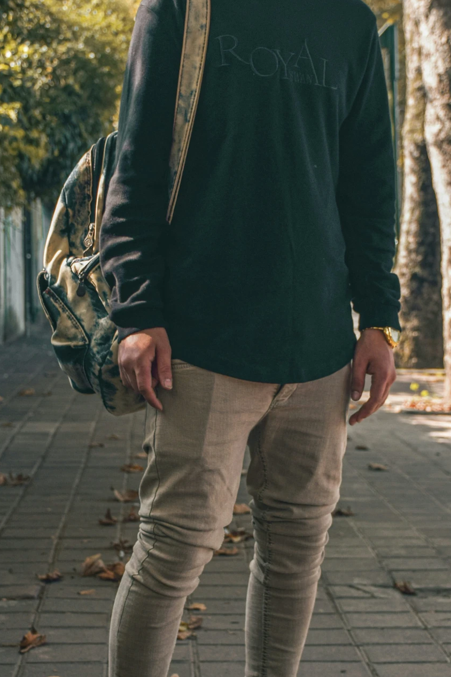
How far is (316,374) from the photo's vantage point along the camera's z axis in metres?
2.72

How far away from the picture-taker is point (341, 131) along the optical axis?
9.48 ft

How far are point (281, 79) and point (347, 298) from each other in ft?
1.75

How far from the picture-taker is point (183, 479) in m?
2.62

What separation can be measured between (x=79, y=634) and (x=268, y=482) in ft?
5.42

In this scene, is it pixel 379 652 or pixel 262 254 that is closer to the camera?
pixel 262 254

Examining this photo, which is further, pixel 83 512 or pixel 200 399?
pixel 83 512

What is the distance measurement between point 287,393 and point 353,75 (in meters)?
0.75

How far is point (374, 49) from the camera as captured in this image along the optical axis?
2.91 meters

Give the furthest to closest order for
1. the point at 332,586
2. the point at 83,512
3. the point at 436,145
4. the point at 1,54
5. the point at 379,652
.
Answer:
the point at 1,54, the point at 436,145, the point at 83,512, the point at 332,586, the point at 379,652

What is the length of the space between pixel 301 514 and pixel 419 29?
8579 mm

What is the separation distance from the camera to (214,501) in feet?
8.72

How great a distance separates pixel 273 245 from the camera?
2.64 m

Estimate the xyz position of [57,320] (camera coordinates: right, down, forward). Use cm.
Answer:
(-38, -4, 281)

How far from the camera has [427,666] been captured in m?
3.94

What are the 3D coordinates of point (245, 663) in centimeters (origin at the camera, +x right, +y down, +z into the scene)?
(6, 99, 380)

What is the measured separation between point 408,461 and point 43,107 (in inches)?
396

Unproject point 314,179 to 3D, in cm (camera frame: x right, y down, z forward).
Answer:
(19, -34, 270)

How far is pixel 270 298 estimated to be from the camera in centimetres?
264

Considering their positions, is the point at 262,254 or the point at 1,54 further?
the point at 1,54

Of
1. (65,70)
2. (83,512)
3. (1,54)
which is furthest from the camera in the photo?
(65,70)

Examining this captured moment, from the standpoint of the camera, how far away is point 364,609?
15.1 feet

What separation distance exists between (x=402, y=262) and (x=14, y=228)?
617 cm
